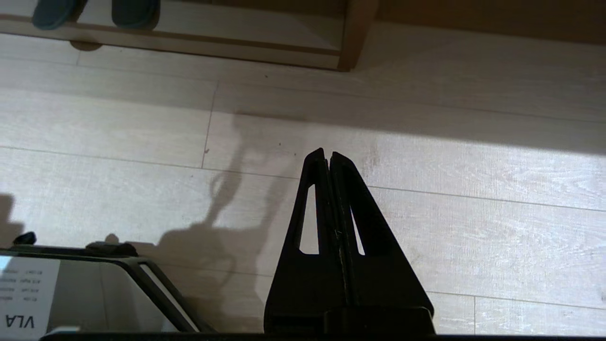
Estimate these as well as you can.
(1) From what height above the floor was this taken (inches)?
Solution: 24.5
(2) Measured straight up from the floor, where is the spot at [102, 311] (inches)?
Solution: 9.9
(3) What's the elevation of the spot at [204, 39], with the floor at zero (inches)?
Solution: 2.5
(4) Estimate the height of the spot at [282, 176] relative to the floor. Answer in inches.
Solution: 0.0
